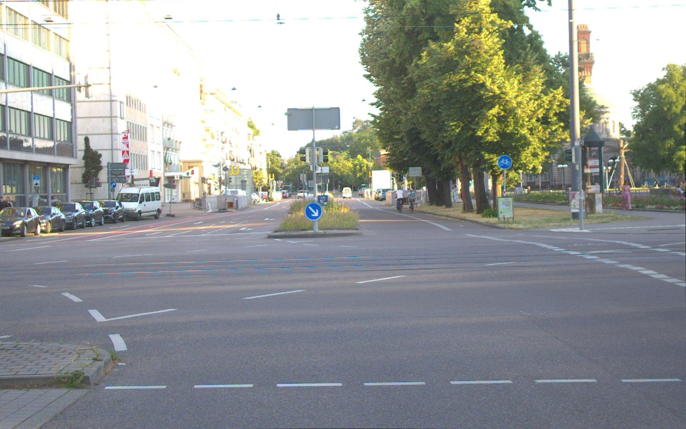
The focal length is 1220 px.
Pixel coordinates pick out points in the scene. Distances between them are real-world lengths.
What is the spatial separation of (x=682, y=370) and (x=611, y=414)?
2334mm

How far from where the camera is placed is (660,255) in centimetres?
2446

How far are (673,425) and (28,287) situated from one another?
14.0 m

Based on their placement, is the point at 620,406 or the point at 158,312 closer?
the point at 620,406

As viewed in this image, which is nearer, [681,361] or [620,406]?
[620,406]

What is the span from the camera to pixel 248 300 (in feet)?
56.4

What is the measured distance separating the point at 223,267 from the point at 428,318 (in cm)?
1039

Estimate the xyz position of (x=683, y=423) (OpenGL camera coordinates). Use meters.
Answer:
(2.35, -1.45, -8.40)

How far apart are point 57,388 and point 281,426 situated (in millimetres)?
2363

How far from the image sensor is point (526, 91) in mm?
56727

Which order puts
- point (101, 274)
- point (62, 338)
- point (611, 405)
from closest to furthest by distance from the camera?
point (611, 405), point (62, 338), point (101, 274)

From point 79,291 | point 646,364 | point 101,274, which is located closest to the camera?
point 646,364

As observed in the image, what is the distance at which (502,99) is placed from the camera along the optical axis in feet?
187

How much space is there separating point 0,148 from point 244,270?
2168 inches

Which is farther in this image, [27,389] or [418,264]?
[418,264]

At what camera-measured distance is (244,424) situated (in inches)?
332

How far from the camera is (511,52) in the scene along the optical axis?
59.0 metres

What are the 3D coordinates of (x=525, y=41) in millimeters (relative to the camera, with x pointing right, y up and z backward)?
(10236, 9303, -67976)

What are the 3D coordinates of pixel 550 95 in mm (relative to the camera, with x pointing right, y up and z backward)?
(10619, 5783, -62010)

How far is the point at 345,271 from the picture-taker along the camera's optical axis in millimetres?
22761

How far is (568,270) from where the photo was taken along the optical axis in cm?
2138

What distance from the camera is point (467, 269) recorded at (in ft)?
73.0

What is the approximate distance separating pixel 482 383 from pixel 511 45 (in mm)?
49667
